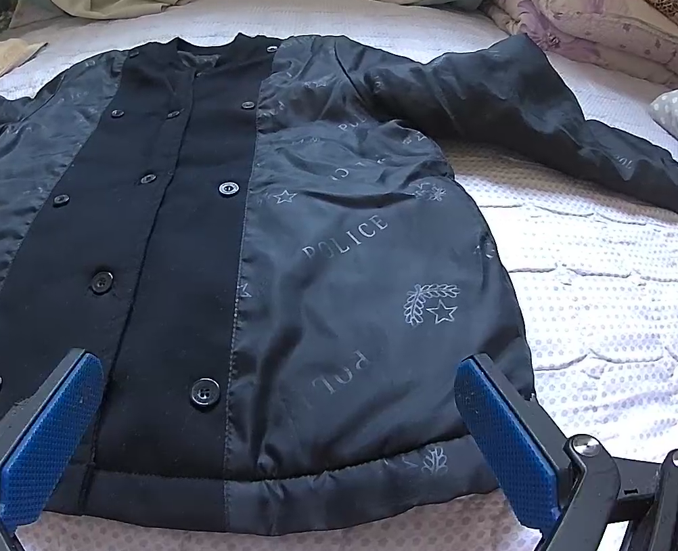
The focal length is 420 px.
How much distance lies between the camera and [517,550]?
0.156 m

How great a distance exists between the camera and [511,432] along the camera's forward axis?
0.088 m

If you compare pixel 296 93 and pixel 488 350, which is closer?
pixel 488 350

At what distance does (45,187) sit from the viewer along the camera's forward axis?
29.0 cm

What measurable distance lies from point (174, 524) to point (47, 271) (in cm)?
18.6

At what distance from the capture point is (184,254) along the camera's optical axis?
0.247 meters

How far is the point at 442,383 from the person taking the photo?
0.605ft

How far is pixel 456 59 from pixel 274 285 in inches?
11.32

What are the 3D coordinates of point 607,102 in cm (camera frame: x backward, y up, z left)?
(-50.0, 24.4, -42.2)

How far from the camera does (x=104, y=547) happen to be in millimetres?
146

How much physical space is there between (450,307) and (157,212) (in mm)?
210

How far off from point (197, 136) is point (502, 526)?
0.394 meters

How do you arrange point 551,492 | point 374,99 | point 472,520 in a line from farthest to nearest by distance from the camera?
point 374,99 → point 472,520 → point 551,492

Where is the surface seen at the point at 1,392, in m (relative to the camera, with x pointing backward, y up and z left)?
(-0.175, -0.075, 0.189)

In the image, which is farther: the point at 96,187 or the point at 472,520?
the point at 96,187

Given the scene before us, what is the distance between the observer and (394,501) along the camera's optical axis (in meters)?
0.154

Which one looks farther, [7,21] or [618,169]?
[7,21]

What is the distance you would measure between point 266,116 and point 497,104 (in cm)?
22.5

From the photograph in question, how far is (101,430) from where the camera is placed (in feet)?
0.550

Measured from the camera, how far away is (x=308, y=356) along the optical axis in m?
0.200

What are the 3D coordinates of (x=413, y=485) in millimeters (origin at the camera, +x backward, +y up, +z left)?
(-156, -86, -33)

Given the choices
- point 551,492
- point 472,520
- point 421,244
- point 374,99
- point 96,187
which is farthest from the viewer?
point 374,99

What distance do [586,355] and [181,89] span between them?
480 mm
